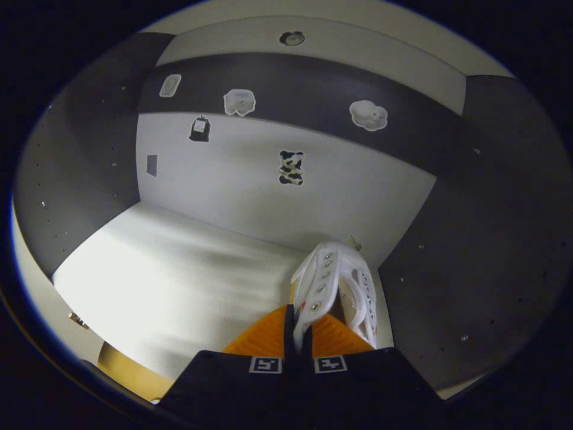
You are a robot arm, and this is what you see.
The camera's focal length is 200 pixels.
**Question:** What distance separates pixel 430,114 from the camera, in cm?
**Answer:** 17 centimetres.

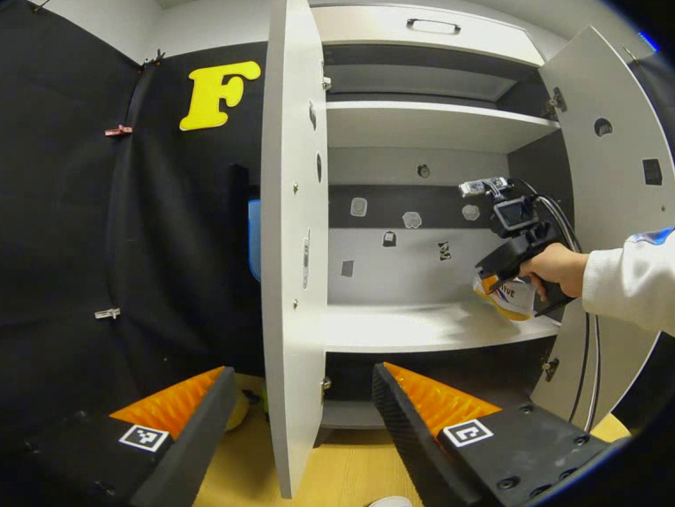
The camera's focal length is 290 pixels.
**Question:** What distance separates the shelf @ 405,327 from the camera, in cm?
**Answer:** 52 centimetres.

